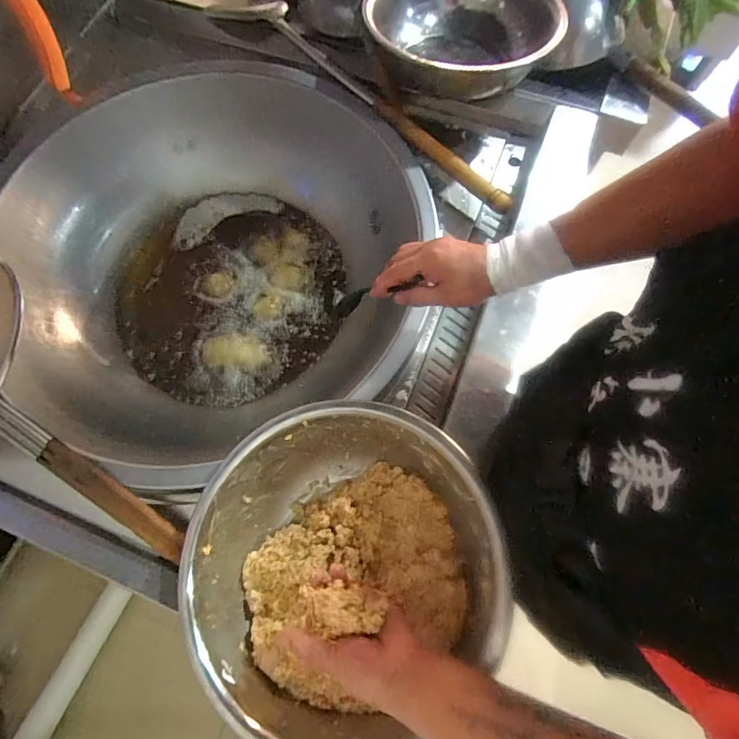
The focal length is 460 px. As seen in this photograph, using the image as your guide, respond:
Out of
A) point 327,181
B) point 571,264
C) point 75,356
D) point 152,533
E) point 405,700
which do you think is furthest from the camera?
point 327,181

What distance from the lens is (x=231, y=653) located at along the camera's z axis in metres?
0.525

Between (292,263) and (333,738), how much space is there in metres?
0.760

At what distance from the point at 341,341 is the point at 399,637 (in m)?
0.540

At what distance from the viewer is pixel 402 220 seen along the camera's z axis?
0.835 metres

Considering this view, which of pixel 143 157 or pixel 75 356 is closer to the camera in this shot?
pixel 75 356

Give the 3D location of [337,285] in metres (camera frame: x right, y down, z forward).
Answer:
(-0.065, -0.167, 0.912)

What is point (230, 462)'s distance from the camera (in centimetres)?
57.4

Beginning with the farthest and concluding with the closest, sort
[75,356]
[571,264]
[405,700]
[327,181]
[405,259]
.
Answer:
[327,181] → [75,356] → [405,259] → [571,264] → [405,700]

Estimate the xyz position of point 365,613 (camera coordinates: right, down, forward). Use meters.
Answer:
(-0.005, 0.235, 0.446)

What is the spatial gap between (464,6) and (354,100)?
29.3cm

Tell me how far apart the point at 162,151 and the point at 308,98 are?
334 millimetres

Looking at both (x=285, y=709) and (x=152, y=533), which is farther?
(x=152, y=533)

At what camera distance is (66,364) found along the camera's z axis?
2.574 feet

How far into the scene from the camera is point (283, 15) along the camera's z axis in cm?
90.8

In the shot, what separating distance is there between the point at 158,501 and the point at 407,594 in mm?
389

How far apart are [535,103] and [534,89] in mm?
27

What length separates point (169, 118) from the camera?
3.038ft

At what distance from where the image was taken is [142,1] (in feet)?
3.208

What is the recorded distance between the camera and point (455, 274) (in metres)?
0.496

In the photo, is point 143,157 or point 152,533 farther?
point 143,157

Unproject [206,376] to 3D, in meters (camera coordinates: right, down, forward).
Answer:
(-0.306, 0.013, 0.852)

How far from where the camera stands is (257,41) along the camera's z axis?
928 millimetres
